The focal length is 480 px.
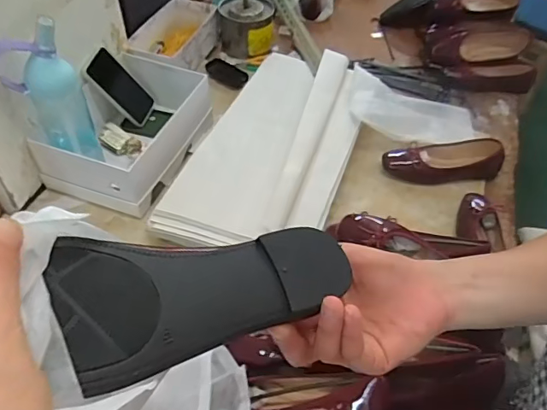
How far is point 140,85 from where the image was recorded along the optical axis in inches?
42.03

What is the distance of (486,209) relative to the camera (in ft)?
2.83

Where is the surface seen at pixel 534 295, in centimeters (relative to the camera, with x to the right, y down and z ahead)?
(19.9, 6.9, 35.3)

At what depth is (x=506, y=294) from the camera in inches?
13.72

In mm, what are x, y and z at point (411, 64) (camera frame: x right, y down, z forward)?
(383, -389, 1303)

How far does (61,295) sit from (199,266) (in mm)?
72

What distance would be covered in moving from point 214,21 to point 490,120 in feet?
2.43

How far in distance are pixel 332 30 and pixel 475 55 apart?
403mm

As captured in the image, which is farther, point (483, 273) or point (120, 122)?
point (120, 122)

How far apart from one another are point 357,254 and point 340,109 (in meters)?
0.68

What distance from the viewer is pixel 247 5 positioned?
4.013 ft

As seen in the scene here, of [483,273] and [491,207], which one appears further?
[491,207]

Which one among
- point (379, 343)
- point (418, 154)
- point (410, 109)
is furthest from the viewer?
point (410, 109)

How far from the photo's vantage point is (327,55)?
107.4 cm

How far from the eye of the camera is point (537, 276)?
0.36m

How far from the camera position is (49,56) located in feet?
2.40

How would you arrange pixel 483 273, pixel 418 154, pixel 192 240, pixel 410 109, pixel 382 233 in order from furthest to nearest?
pixel 410 109, pixel 418 154, pixel 192 240, pixel 382 233, pixel 483 273

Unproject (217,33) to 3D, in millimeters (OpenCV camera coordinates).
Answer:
(-150, -463, 1302)

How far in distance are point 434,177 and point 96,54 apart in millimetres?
710

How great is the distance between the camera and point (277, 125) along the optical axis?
3.218ft

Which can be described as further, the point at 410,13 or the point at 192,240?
the point at 410,13

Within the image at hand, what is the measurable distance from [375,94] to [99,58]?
1.894ft

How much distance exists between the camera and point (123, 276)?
0.25 metres
